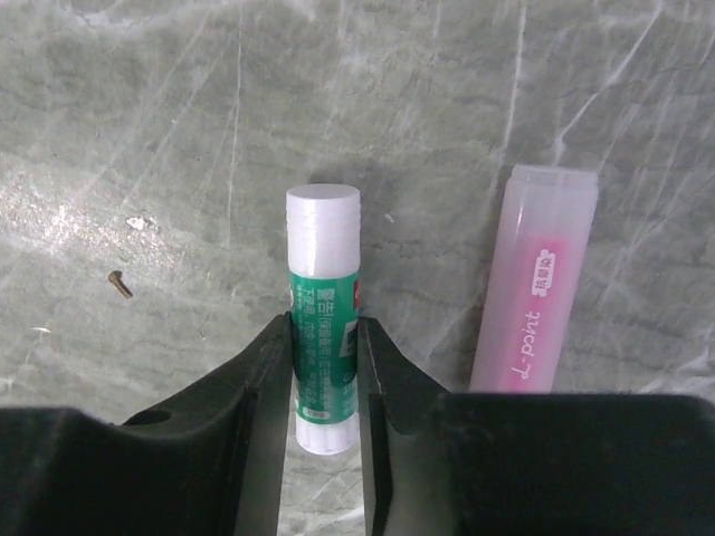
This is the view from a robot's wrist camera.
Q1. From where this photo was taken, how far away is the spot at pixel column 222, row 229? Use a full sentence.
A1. Measured from the camera, the spot at pixel column 222, row 229 is 5.7 in away.

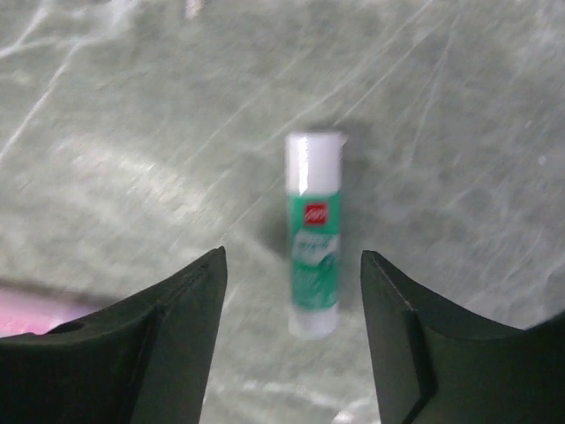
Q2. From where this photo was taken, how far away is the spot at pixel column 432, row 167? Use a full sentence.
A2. Measured from the camera, the spot at pixel column 432, row 167 is 5.7 in away.

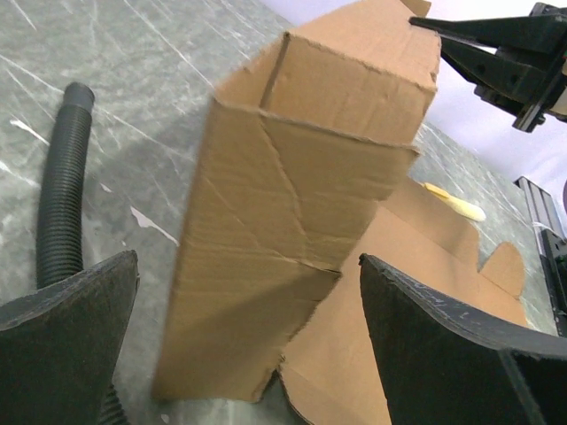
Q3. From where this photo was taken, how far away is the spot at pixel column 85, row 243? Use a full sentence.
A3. Measured from the camera, the spot at pixel column 85, row 243 is 9.5 in away.

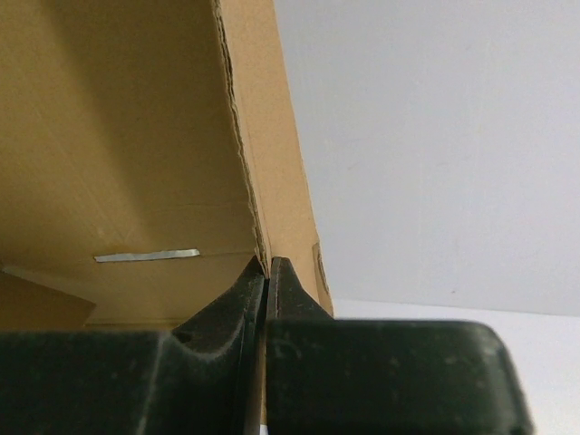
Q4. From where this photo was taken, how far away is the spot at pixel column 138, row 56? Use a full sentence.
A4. Measured from the camera, the spot at pixel column 138, row 56 is 6.1 in away.

